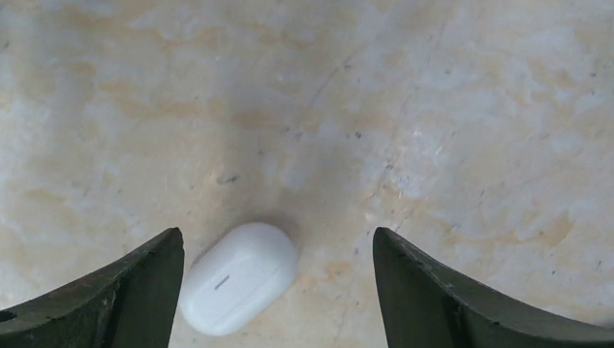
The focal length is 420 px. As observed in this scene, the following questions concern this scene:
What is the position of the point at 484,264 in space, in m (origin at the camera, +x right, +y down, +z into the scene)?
(0.092, 0.047, 0.221)

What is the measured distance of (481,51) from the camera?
0.192 m

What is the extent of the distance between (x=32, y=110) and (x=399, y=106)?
176 mm

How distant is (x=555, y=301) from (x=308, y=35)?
190mm

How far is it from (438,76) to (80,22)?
0.542 ft

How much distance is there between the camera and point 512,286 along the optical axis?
0.225m

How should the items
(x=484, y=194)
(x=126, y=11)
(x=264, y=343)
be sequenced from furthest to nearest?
(x=264, y=343), (x=484, y=194), (x=126, y=11)

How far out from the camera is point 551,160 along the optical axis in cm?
20.6

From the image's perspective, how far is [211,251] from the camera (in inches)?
7.93

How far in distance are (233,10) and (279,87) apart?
0.040 metres

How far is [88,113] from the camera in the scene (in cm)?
19.7

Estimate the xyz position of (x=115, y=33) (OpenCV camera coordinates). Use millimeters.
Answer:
(-88, -64, 187)

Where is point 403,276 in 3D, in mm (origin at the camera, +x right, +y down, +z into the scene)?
(25, 27, 112)

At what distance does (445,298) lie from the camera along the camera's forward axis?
8.7cm

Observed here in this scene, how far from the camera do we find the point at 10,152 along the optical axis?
0.202 m

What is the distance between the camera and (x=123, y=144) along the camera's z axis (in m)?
0.202

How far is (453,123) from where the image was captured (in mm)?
201

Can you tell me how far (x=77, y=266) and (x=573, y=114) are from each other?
0.261 m

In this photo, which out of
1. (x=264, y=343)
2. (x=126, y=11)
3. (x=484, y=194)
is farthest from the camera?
(x=264, y=343)

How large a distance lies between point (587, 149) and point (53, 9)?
0.847 feet

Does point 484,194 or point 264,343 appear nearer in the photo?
point 484,194

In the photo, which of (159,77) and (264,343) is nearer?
(159,77)

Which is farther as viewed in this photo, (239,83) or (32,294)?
(32,294)
